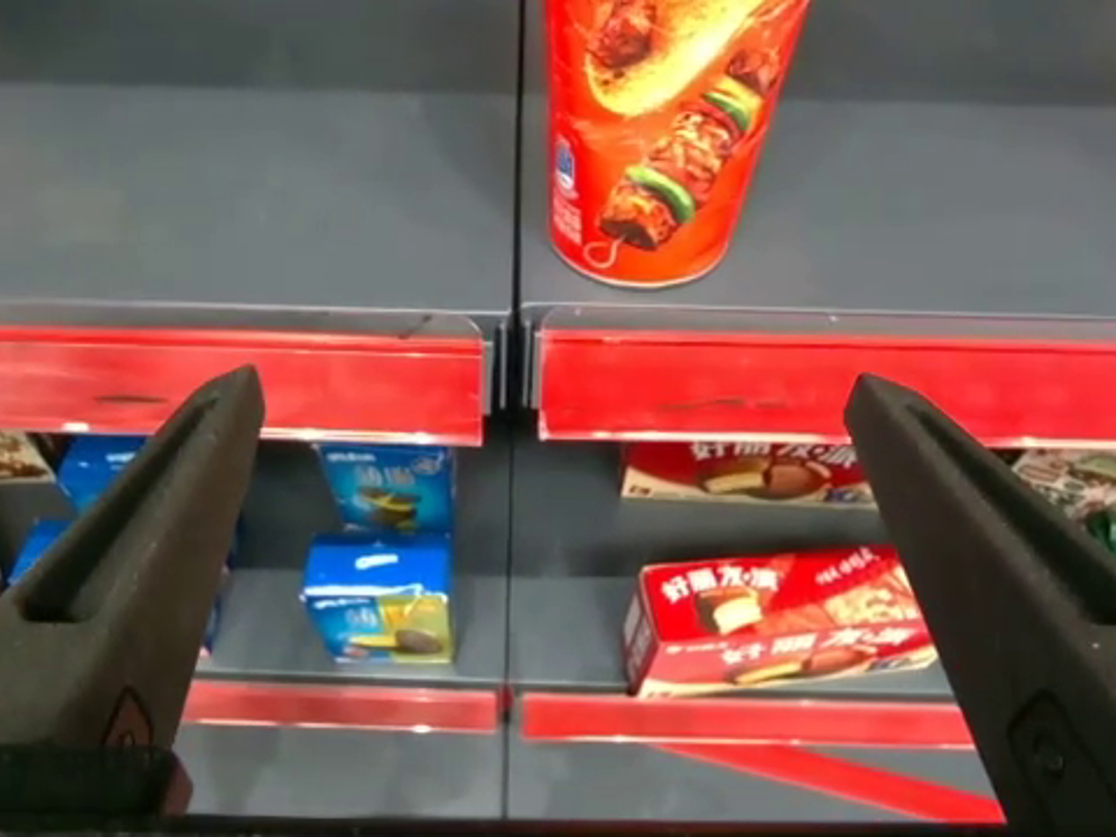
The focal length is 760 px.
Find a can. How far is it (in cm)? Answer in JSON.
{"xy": [666, 68], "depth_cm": 20.2}
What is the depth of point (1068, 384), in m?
0.248
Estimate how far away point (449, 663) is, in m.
0.562
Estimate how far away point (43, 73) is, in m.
0.350
